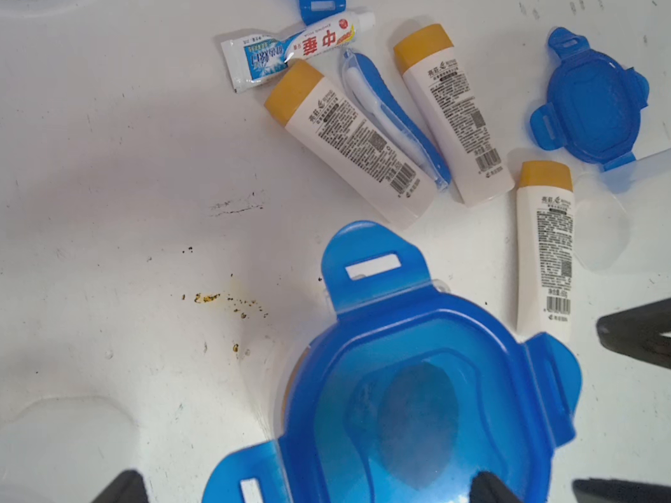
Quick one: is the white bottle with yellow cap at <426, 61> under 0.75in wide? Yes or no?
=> No.
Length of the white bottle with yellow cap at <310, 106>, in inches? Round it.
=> 5in.
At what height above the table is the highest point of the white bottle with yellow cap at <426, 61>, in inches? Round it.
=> 1in.
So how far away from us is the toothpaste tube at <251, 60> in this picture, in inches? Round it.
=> 11in.
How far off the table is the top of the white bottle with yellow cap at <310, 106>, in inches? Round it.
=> 1in.
